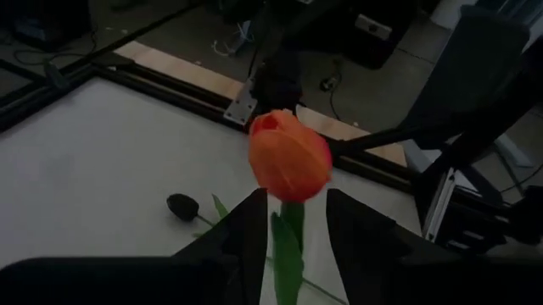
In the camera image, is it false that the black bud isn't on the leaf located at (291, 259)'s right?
no
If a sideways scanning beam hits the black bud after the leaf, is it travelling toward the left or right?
left
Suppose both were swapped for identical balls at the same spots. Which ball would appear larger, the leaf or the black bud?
the leaf
